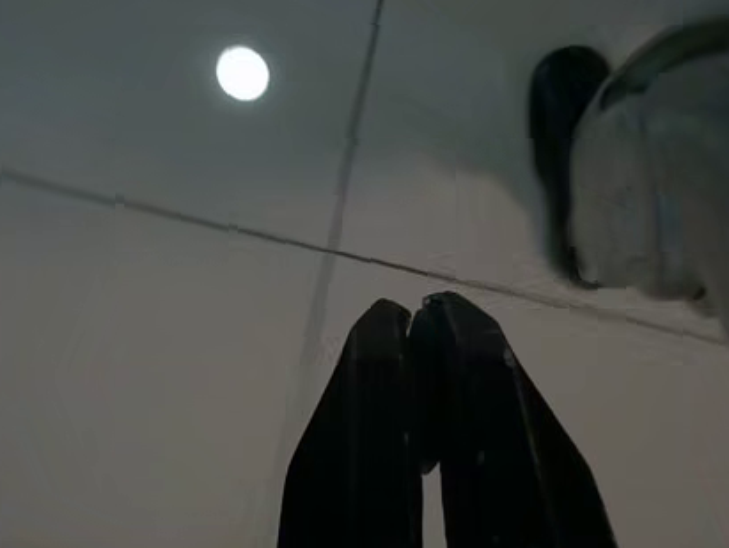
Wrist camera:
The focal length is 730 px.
The 3D distance between the spot at pixel (181, 254) and the spot at pixel (547, 82) comes to 35.5 centimetres.
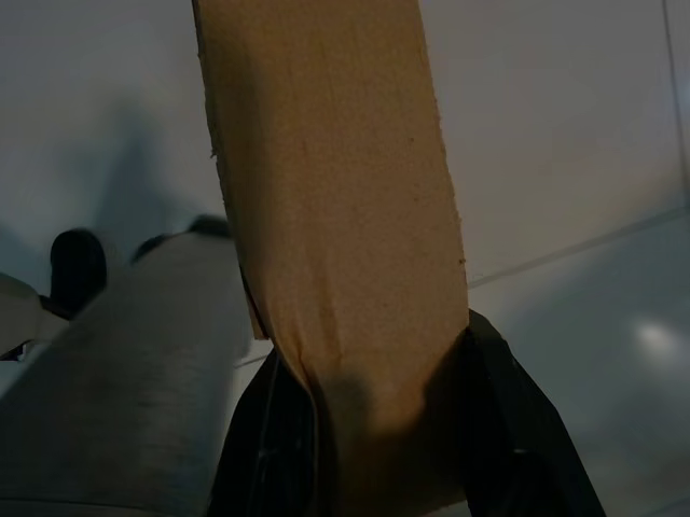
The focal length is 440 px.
The 3D distance between the spot at pixel (329, 349) and the spot at pixel (375, 457) comes to 2.2 centimetres.
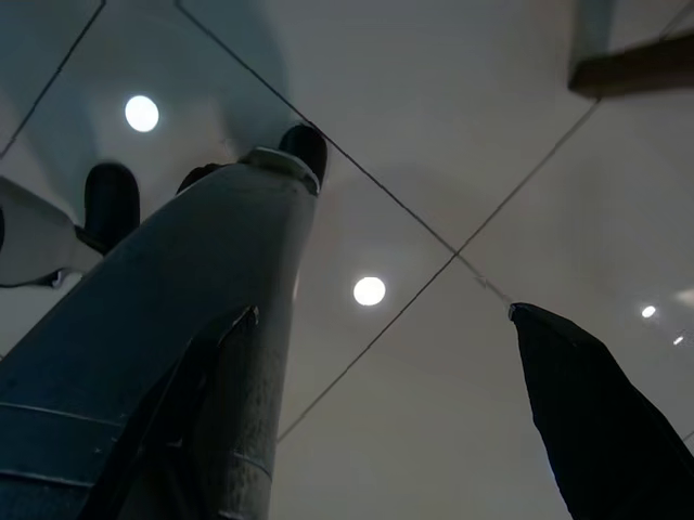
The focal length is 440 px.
The 3D distance between the spot at pixel (601, 353) and the spot at pixel (355, 349) comes to 60.4 centimetres.
